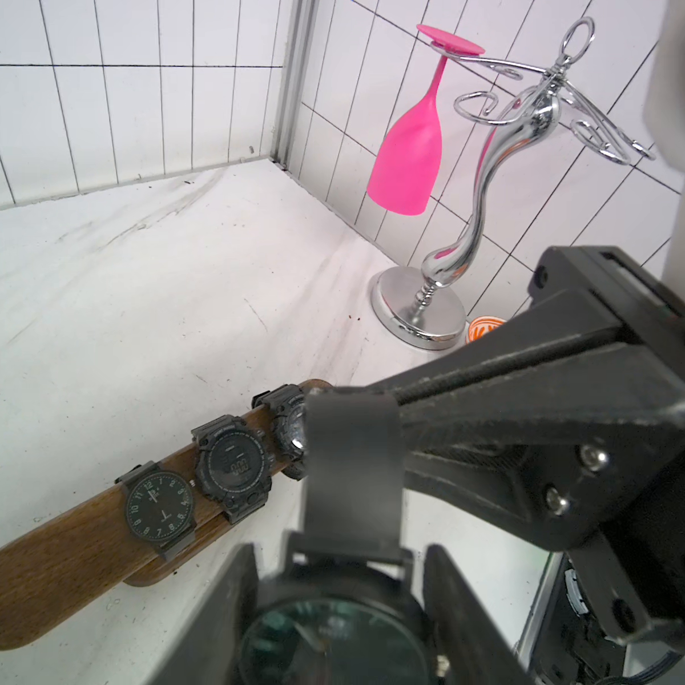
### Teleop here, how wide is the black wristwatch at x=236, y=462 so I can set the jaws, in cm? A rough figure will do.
around 5 centimetres

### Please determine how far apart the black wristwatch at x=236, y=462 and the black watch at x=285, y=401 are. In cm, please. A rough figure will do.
around 6 centimetres

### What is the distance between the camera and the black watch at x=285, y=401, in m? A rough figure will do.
around 0.29 metres

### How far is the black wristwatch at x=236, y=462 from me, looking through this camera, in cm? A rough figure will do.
around 26 centimetres

